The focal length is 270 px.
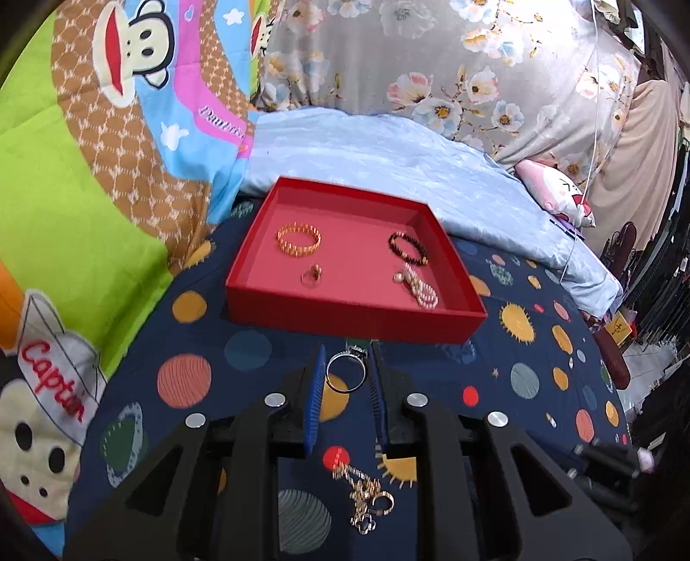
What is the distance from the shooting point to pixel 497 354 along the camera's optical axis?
261 mm

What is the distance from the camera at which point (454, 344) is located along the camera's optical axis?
26.0 centimetres

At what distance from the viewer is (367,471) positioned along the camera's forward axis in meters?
0.156

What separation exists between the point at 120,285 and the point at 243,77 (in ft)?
2.085

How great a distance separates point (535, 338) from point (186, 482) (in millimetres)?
396

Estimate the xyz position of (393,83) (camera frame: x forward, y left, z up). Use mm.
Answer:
(867, -200, 823)

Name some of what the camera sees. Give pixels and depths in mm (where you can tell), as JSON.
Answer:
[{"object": "dark bead bracelet", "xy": [408, 248]}, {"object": "red tray", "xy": [345, 319], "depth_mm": 225}, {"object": "pearl strand", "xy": [417, 288]}, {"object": "gold ring", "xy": [312, 275]}, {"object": "silver ring", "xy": [346, 373]}, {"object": "gold bracelet", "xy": [299, 241]}]

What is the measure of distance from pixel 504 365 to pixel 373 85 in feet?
3.649

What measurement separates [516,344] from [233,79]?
2.540 ft

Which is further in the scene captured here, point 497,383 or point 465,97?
point 465,97

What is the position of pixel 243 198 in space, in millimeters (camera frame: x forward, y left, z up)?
(401, 168, 136)

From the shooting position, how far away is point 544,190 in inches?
33.17

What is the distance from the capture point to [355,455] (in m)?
0.164

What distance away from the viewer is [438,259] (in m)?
0.343

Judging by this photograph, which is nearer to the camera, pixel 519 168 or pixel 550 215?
pixel 550 215

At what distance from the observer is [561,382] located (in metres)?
0.243

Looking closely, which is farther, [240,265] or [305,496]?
[240,265]

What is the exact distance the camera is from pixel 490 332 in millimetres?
286
